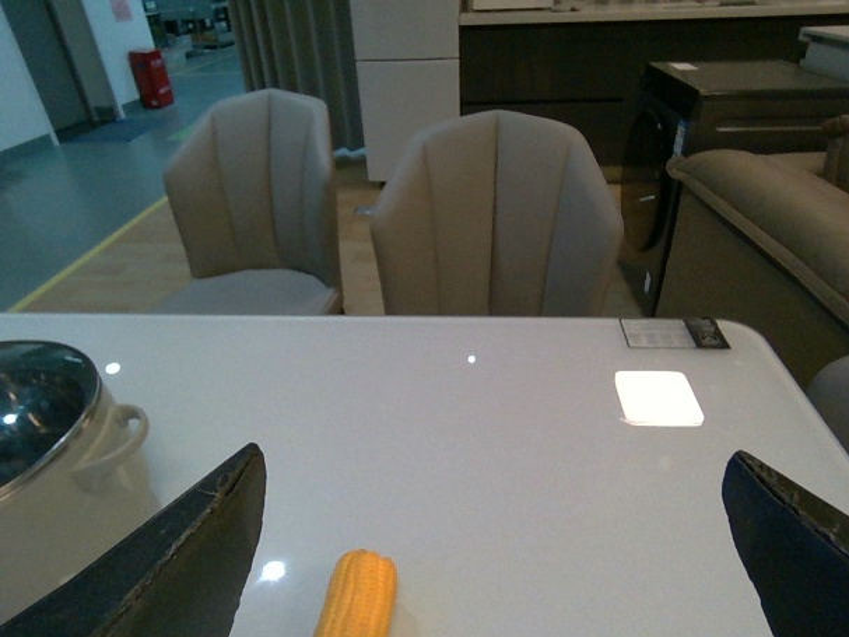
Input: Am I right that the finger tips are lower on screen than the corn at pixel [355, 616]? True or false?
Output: False.
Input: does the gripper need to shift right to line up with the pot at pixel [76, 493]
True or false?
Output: false
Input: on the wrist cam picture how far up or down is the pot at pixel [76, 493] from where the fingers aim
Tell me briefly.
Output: Approximately 22.5 centimeters down.
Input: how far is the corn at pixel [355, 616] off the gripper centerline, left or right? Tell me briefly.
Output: Roughly 7.2 centimeters left.
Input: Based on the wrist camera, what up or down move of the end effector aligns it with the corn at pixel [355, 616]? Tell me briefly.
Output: A correction of 28.4 centimeters down.
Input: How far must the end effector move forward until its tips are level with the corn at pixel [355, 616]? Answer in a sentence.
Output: The corn at pixel [355, 616] is 15.9 centimeters ahead.
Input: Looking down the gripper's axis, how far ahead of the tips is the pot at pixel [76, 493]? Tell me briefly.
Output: Roughly 21.4 centimeters.
